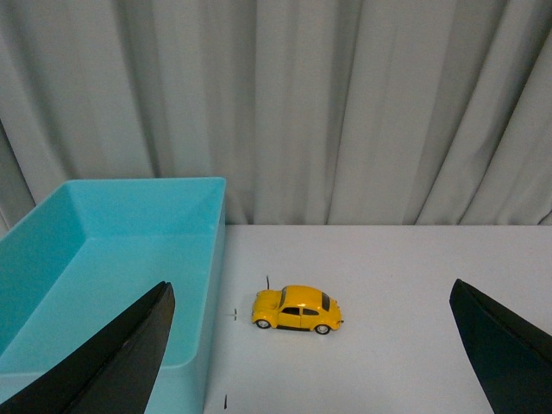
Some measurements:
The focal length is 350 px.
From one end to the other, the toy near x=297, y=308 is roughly 10.2 cm.
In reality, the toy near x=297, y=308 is 5.1 cm wide.
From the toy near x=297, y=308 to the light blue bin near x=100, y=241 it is 34.1 cm.
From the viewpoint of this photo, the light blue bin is 53.8 cm away.
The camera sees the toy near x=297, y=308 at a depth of 38.8 cm.
